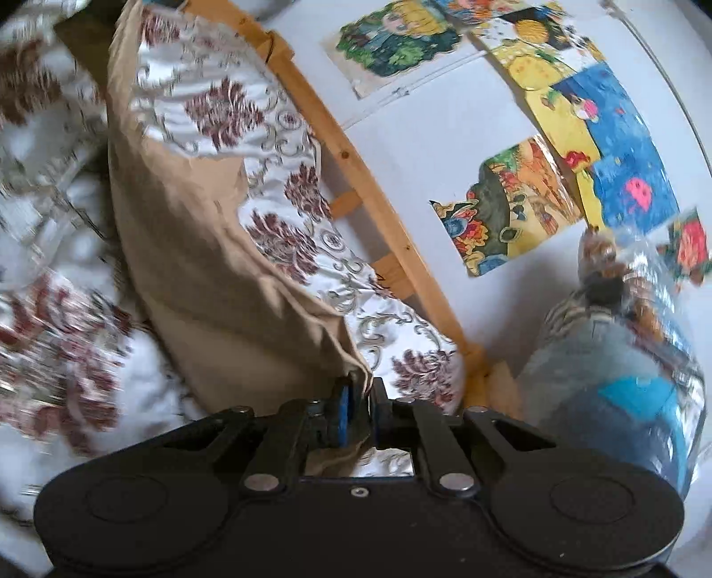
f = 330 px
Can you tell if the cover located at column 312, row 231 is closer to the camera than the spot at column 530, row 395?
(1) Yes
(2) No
2
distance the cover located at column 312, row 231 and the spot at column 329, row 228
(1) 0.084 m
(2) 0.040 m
1
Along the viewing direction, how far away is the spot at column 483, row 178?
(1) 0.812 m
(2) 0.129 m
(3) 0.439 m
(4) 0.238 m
1
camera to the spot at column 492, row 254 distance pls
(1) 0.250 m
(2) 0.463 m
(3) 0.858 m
3
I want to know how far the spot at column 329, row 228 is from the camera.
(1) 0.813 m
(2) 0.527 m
1
